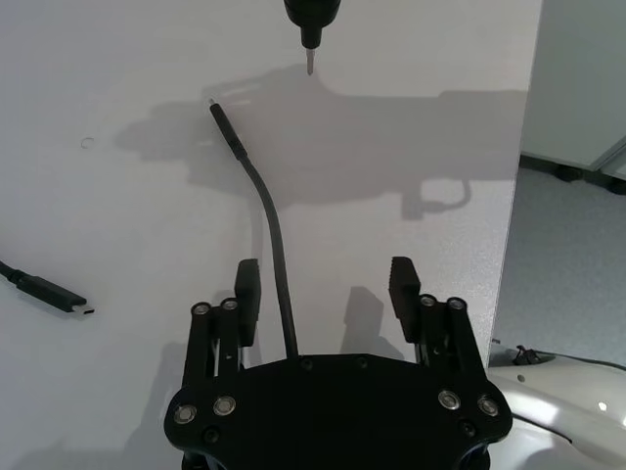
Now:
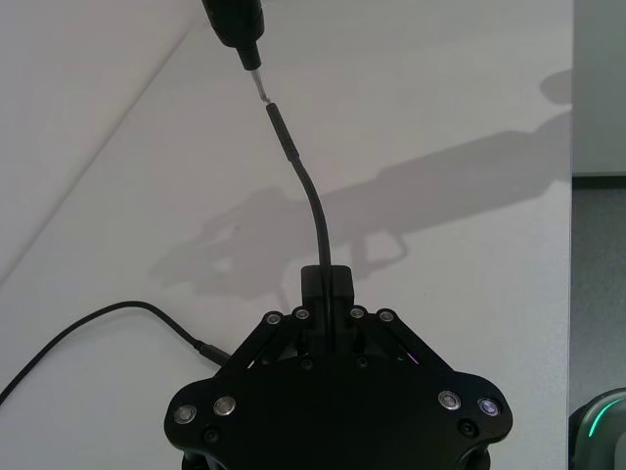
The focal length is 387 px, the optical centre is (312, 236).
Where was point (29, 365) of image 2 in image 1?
out of view
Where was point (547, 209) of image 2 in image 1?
[493, 193]
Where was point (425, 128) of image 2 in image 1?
[378, 60]
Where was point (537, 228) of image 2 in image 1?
[480, 214]
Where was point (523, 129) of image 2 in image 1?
[483, 93]
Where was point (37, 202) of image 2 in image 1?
out of view
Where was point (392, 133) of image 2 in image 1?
[338, 55]
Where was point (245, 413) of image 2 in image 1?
on the gripper
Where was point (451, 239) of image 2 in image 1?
[388, 208]
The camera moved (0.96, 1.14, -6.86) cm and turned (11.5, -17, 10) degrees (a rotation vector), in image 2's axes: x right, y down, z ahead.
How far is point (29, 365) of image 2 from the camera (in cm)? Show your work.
Same point in image 1: out of view, so can't triangulate
Depth by eye ~ 29.6 cm
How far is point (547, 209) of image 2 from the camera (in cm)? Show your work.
Same point in image 1: (493, 193)
Lens distortion: small
With the camera's turn undone = (493, 193) rotated by (-11.5, 17, -10) degrees = (651, 222)
Parallax in x = 651 - 547 = 104 px
Pixels from centre = 651 - 312 = 339 px
Depth = (focal length * move right - pixels from centre * move ahead) / parallax = (387 * 0.96 - 339 * (-6.86)) / 104 = (371.52 - (-2325.54)) / 104 = 2697.06 / 104 = 25.9 cm
